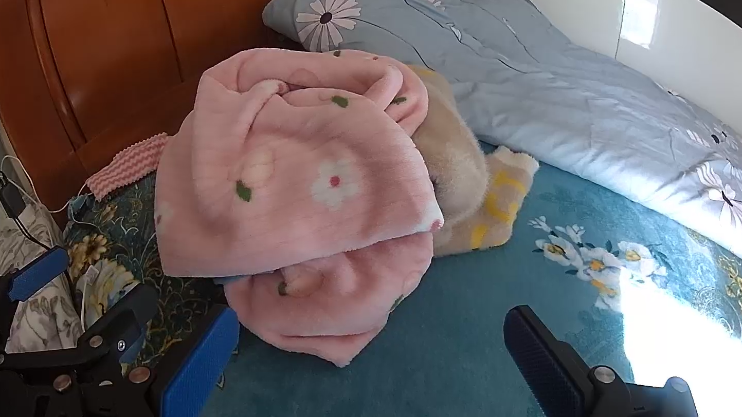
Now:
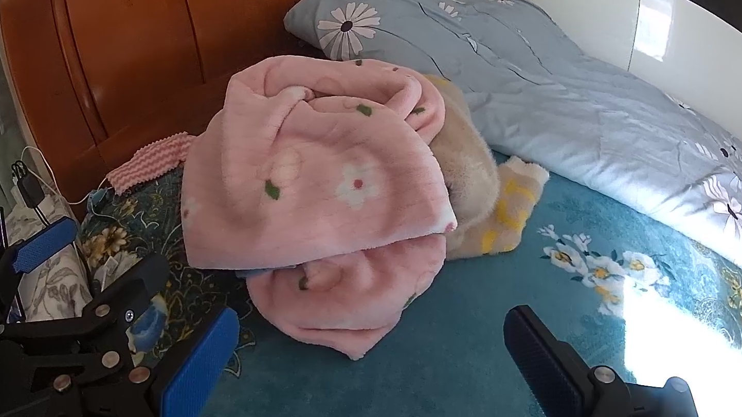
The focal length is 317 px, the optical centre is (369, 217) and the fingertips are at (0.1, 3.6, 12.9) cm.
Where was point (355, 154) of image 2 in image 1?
[331, 149]
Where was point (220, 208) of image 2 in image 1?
[193, 213]
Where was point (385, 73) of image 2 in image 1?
[364, 62]
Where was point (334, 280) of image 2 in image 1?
[315, 284]
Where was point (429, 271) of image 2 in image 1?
[415, 271]
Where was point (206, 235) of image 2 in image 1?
[181, 242]
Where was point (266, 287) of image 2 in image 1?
[244, 294]
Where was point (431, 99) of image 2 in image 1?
[413, 89]
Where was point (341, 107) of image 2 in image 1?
[316, 100]
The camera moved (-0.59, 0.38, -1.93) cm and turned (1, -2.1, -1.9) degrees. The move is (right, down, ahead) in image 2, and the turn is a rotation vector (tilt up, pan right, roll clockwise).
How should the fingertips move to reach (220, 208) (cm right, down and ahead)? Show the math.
Match in image 1: (193, 213)
Lens distortion: too large to triangulate
Estimated depth ≈ 27.2 cm
Right of the camera ≈ -13.9 cm
Down from the camera ≈ -0.9 cm
Offset = (right, down, depth) − fingertips = (-13.9, -0.9, 27.2) − (0.1, 3.6, 12.9) = (-14.0, -4.5, 14.3) cm
If I closed now, would that point be between the fingertips? no
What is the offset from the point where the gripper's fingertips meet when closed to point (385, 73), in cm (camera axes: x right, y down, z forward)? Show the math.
Match in image 1: (364, 62)
Lens distortion: small
Corrected for the turn = (364, 62) rotated by (-1, 2.1, 1.9) degrees = (381, 69)
Disparity in x = 381 − 385 = -4 px, too small to triangulate
Estimated depth ≈ 28.6 cm
Right of the camera ≈ 1.6 cm
Down from the camera ≈ -14.2 cm
Offset = (right, down, depth) − fingertips = (1.6, -14.2, 28.6) − (0.1, 3.6, 12.9) = (1.5, -17.8, 15.7) cm
If I closed now, would that point be between the fingertips? no
